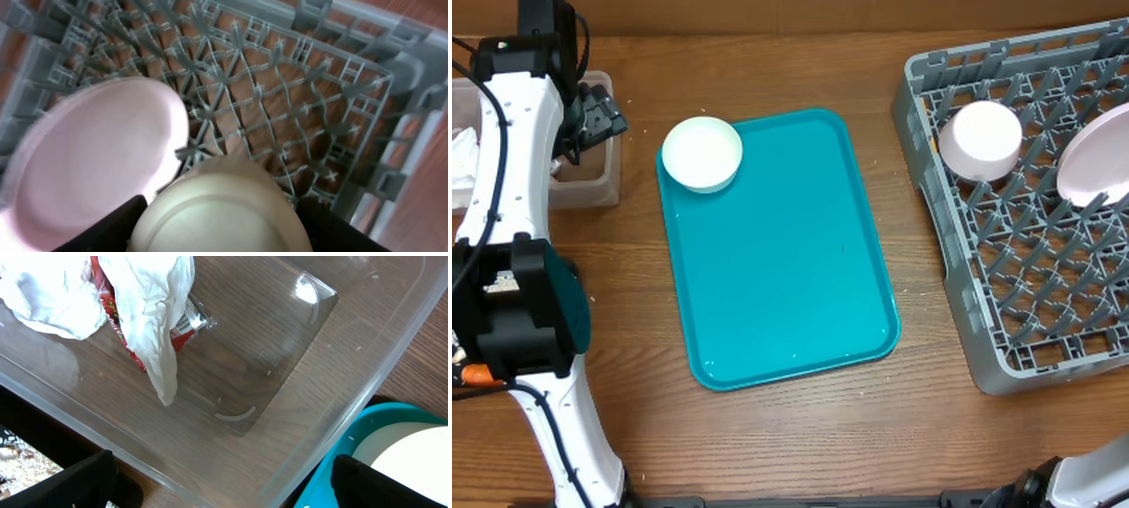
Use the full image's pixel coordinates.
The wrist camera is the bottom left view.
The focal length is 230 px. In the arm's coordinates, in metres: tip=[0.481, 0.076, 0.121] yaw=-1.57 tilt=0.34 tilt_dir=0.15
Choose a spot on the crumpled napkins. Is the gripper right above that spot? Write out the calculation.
Crumpled napkins: pixel (155, 298)
Where the gripper would land: (230, 402)
Gap right in the image ≈ -0.057 m
Gap up in the image ≈ 0.086 m
Image right, in the arm's axes = (cos(yaw), sin(yaw)) = (cos(-1.57), sin(-1.57)) = (0.001, -1.000)
Image up, in the arm's axes = (-sin(yaw), cos(yaw)) = (1.000, 0.001)
Move = gap right · image right + gap up · image up = -0.057 · (0.001, -1.000) + 0.086 · (1.000, 0.001) = (0.086, 0.057) m
New position = tip + move = (0.481, 0.076) + (0.086, 0.057) = (0.567, 0.133) m
Distance to move = √(0.086² + 0.057²) = 0.103 m
Lined up (within 0.02 m)? 0.103 ≥ 0.02, so no
